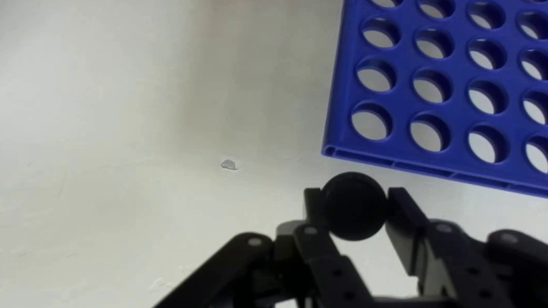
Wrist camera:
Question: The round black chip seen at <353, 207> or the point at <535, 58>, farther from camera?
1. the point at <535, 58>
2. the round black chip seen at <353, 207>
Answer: 1

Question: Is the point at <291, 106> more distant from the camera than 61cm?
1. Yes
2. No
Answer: 2

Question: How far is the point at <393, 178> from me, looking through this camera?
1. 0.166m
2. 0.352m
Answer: 2

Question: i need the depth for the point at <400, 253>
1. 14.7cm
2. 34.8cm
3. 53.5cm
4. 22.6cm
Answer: 1

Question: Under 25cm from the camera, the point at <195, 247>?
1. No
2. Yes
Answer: 1

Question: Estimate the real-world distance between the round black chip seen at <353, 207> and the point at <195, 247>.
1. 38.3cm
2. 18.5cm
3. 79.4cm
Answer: 2

